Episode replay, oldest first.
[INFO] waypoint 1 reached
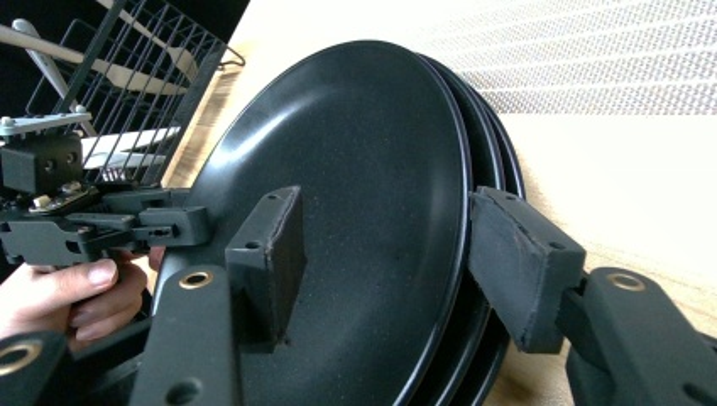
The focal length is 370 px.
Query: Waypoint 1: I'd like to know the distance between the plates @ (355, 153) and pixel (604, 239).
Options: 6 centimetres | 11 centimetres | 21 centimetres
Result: 11 centimetres
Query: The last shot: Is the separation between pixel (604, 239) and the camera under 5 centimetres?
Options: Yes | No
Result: No
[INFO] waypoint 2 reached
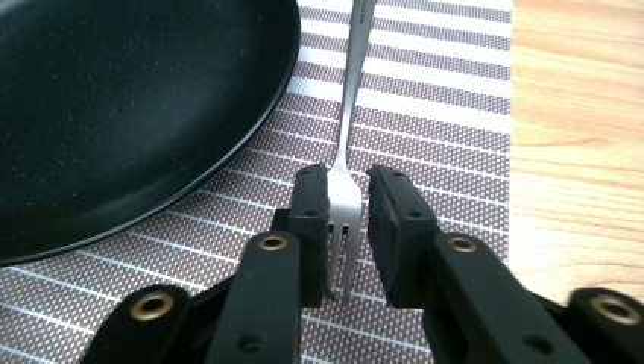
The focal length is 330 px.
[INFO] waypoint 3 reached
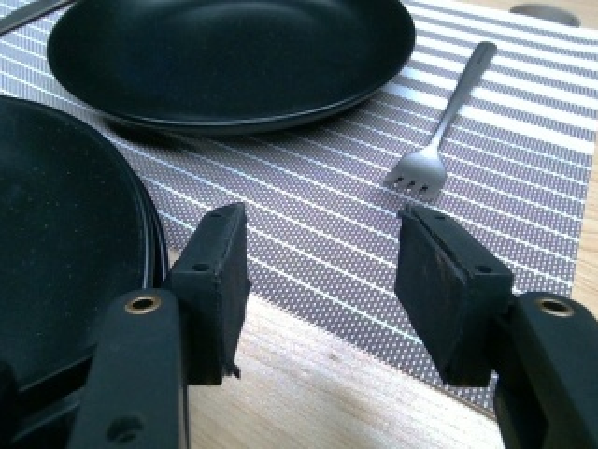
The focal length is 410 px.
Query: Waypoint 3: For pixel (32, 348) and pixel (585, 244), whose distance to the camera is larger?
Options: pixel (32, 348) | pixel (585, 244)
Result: pixel (585, 244)
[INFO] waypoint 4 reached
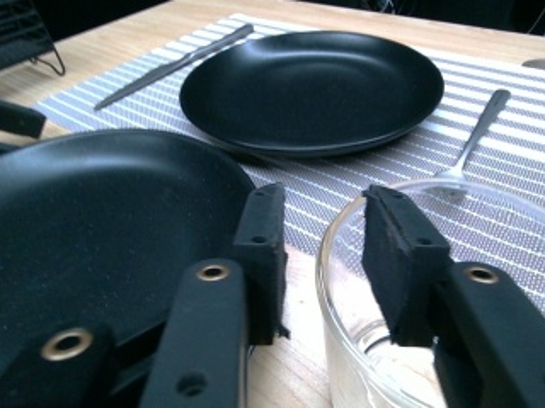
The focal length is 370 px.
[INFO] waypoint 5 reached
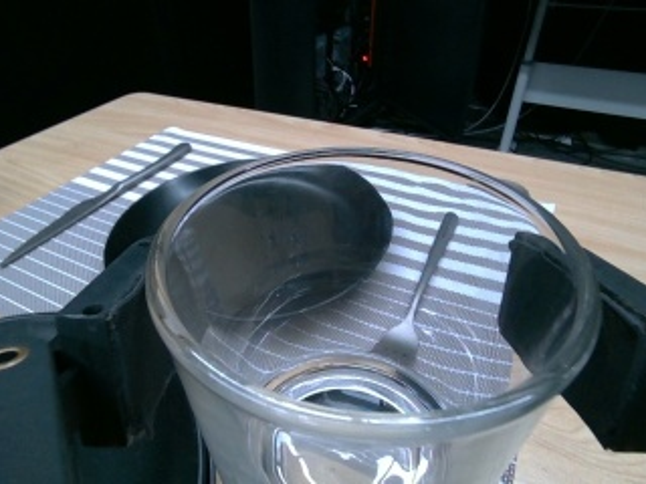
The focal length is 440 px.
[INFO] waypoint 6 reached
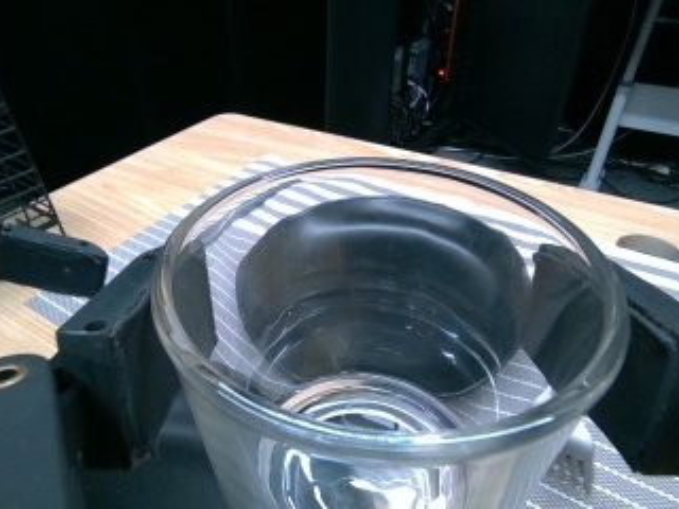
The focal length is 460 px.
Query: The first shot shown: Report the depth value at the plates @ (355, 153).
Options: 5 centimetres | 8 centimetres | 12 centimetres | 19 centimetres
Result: 19 centimetres
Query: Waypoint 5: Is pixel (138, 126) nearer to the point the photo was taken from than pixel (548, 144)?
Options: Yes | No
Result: Yes
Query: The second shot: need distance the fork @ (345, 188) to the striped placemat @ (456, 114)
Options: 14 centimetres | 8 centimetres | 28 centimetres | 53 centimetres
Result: 8 centimetres
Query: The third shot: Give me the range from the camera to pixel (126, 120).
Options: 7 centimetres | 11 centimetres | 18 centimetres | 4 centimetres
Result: 18 centimetres
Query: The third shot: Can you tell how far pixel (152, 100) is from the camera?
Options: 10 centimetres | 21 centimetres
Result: 21 centimetres
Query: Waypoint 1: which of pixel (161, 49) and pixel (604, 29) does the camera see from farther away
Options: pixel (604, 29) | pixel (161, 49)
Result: pixel (161, 49)
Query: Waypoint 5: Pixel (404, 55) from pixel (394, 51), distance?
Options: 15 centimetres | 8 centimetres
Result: 8 centimetres
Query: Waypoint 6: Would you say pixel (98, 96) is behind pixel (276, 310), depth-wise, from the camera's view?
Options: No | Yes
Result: Yes
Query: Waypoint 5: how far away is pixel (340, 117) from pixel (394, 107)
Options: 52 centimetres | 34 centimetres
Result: 34 centimetres
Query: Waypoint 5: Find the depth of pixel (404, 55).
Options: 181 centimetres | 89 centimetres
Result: 181 centimetres
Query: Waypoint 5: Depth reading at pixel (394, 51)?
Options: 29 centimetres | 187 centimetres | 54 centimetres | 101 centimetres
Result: 187 centimetres
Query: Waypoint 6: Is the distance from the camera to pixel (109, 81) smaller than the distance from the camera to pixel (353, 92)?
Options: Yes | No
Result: Yes
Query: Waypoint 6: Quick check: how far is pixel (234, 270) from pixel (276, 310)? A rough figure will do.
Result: 2 centimetres.
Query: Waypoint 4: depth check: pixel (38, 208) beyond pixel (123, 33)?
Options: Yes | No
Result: No
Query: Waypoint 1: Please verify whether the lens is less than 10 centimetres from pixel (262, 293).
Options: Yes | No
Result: Yes
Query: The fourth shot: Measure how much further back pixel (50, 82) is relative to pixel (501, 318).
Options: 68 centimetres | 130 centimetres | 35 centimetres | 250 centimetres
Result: 35 centimetres
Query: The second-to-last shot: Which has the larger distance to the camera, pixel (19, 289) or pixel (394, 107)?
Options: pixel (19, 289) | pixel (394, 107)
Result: pixel (394, 107)
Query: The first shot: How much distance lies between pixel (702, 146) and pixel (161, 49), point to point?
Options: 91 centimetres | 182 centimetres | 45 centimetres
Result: 45 centimetres
